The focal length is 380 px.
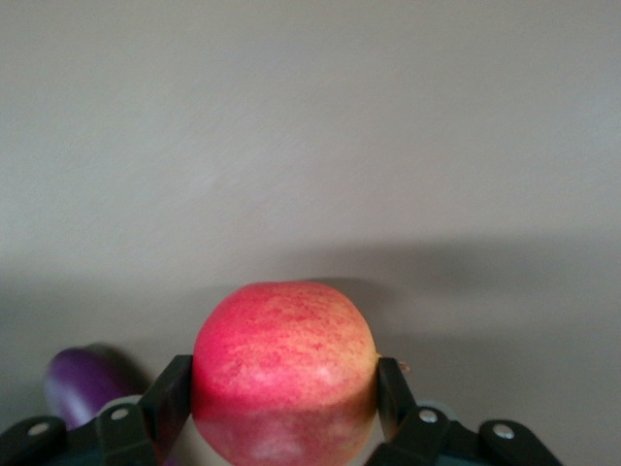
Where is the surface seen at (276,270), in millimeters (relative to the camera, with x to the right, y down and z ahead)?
(-21, 20, 209)

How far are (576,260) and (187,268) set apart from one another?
0.21 meters

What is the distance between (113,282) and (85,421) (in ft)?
0.24

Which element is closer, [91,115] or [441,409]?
[441,409]

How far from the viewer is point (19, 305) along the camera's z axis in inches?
8.73

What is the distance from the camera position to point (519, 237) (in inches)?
7.81

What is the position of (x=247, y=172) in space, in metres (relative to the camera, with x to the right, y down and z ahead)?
(-0.036, -0.034, 0.207)

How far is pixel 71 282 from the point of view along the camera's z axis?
8.60 inches

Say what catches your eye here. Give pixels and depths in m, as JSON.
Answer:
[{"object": "red fruit", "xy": [283, 367], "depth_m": 0.123}]

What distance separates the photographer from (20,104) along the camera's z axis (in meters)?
0.21

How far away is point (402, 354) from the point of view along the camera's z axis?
0.21 meters

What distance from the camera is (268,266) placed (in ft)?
0.69

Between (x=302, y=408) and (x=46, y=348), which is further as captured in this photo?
(x=46, y=348)

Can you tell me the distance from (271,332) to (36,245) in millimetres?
175

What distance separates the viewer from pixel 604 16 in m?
0.19

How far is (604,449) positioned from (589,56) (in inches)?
8.15

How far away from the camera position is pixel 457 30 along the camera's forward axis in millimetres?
195

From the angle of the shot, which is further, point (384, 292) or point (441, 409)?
point (384, 292)
